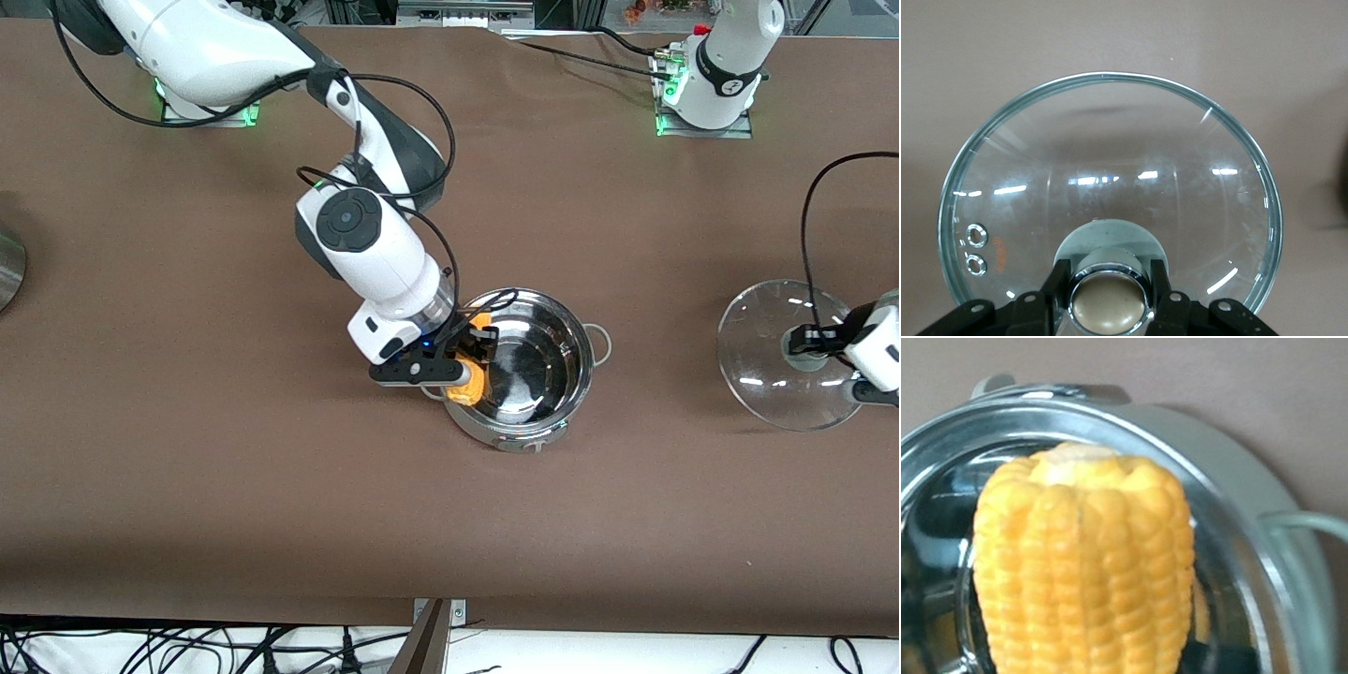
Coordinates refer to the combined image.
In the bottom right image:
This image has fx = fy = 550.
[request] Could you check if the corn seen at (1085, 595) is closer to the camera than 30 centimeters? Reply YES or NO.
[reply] YES
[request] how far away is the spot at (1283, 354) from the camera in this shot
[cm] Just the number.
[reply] 31.2
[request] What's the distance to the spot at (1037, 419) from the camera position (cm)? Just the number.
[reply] 20.8
